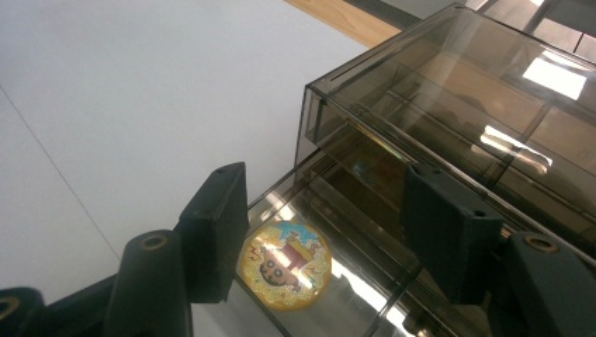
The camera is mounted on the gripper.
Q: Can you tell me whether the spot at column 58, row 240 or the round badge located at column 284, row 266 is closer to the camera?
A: The round badge located at column 284, row 266
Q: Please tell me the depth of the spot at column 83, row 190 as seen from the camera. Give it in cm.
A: 20.7 cm
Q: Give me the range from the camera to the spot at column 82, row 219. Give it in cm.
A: 19.5 cm
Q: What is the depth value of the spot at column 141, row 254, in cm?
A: 6.2 cm
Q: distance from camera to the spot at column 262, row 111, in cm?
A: 26.6 cm
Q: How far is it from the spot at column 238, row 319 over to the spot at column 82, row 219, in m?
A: 0.120 m
